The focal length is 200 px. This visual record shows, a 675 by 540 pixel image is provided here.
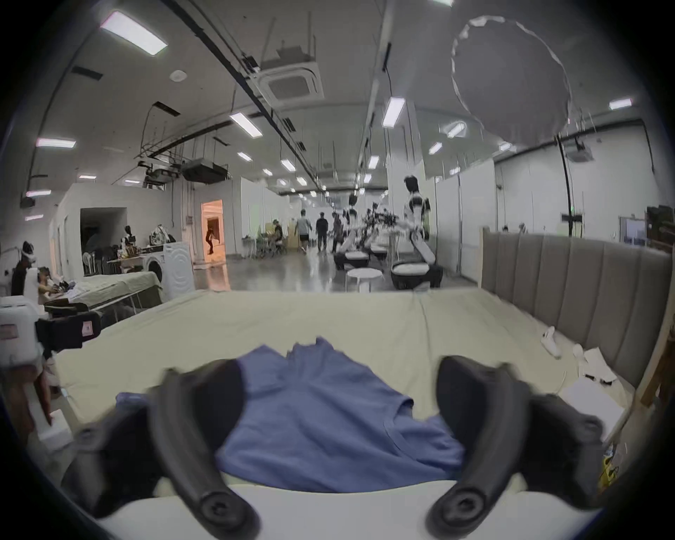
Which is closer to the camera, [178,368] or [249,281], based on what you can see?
[178,368]

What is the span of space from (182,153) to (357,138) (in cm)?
702.5

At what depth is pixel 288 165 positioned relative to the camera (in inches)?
281.11

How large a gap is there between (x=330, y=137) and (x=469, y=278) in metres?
7.84

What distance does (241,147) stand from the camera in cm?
727.3

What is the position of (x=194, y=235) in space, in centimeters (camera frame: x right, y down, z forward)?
(-579.8, -143.7, 674.8)

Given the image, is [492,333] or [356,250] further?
[356,250]

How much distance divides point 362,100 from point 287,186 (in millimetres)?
4869

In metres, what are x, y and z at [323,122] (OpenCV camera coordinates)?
(-0.535, -5.601, 6.229)

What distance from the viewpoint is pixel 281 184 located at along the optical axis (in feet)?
27.00

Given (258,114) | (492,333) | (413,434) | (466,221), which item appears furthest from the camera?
(258,114)

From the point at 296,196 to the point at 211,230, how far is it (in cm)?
387.9

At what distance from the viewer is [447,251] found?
11.839 ft

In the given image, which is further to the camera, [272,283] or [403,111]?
[403,111]

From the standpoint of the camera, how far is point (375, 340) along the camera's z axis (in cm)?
61.3

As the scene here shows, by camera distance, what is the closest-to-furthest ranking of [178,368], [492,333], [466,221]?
[178,368], [492,333], [466,221]

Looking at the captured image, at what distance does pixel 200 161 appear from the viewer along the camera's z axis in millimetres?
4849

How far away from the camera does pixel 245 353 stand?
53.1 cm

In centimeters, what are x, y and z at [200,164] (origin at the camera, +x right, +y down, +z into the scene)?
(-442.1, -341.2, 489.4)

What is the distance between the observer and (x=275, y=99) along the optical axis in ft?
8.35

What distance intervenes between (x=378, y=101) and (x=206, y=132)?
208.61 inches

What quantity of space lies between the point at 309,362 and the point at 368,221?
12.791 ft

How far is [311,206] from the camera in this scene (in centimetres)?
827.8
